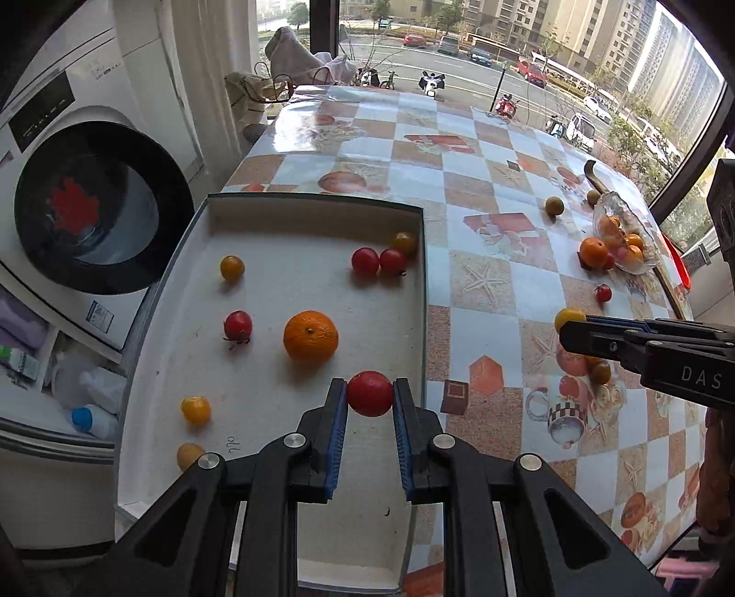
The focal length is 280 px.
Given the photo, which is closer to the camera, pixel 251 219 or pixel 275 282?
pixel 275 282

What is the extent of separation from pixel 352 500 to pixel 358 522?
0.69 inches

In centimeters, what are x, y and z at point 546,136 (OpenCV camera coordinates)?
(34.8, -35.2, 39.7)

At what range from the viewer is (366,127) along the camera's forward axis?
0.35m

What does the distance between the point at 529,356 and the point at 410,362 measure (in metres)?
0.11

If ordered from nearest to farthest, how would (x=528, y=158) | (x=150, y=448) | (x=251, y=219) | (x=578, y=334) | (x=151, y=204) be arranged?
(x=578, y=334) → (x=150, y=448) → (x=251, y=219) → (x=528, y=158) → (x=151, y=204)

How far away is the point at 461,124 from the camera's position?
0.38 metres

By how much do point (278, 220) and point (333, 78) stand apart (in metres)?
0.67

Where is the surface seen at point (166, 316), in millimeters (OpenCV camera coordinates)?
(-171, 2, 194)

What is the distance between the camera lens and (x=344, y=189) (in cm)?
28.5

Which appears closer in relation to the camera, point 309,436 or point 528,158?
point 309,436

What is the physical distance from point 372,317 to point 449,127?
36.4cm

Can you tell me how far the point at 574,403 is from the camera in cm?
19.7

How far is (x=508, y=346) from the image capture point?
21.8 cm

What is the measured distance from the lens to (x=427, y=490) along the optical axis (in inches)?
2.59

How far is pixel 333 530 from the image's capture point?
0.15 metres

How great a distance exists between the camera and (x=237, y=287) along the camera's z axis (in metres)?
0.22

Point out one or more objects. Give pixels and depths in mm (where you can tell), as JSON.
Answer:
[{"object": "red tomato", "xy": [370, 394], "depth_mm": 112}, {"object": "white tray", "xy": [276, 221], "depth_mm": 254}, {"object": "washing machine", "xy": [83, 202]}]
